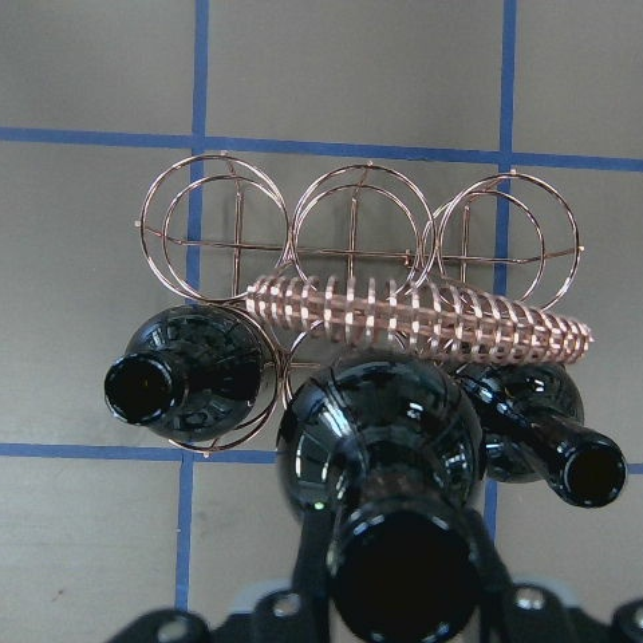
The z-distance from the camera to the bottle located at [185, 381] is 23 centimetres.
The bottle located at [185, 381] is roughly 7 centimetres across.
